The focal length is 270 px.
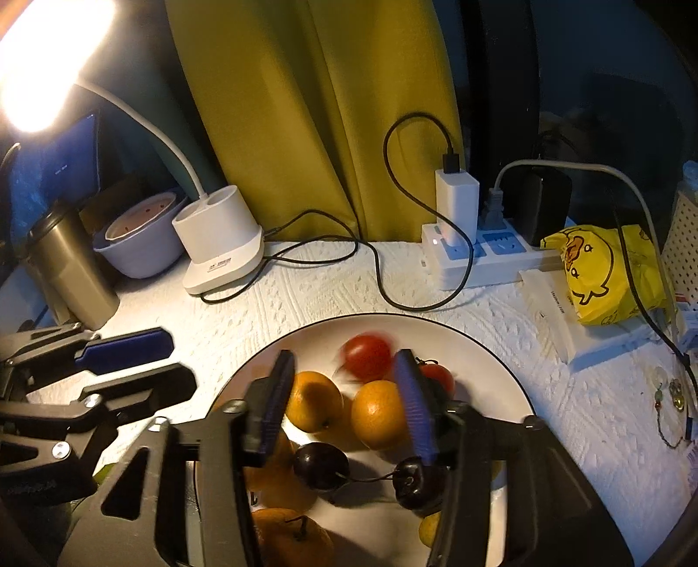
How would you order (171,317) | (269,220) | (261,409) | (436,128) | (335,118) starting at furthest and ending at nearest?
1. (269,220)
2. (171,317)
3. (335,118)
4. (436,128)
5. (261,409)

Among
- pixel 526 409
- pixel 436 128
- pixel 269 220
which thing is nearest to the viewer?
pixel 526 409

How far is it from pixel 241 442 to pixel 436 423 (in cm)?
5.8

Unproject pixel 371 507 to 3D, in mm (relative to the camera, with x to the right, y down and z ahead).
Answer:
(13, 112, 101)

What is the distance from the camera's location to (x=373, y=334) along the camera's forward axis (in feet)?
0.54

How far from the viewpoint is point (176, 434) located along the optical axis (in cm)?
6.5

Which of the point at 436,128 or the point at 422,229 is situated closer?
the point at 436,128

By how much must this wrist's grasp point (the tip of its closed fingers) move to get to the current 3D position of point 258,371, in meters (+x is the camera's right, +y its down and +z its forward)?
(-0.056, 0.017, 0.025)

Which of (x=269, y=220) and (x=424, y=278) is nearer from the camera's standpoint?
(x=424, y=278)

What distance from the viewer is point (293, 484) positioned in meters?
0.11

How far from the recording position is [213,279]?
0.25 metres

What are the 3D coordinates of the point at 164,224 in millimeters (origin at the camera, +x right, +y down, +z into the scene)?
(-215, -72, 260)

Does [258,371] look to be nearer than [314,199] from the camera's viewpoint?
Yes

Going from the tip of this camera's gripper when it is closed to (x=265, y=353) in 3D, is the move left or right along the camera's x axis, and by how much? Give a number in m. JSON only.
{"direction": "left", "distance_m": 0.051}

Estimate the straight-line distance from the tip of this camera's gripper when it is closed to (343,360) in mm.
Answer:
24

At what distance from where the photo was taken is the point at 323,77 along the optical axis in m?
0.18

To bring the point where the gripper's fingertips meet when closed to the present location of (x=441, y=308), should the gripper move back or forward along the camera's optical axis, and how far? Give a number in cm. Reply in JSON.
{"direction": "forward", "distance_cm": 7.2}

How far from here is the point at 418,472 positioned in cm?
9.3

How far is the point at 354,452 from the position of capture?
0.416 feet

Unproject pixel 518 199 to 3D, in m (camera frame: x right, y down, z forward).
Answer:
(0.157, -0.078, 0.199)

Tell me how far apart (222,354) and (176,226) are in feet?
0.54

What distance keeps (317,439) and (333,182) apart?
0.738ft

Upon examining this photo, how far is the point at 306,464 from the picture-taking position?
102 mm

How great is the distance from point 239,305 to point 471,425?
0.23 meters

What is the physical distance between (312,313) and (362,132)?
164 mm

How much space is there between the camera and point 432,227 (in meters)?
0.25

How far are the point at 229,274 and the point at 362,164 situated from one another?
6.68 inches
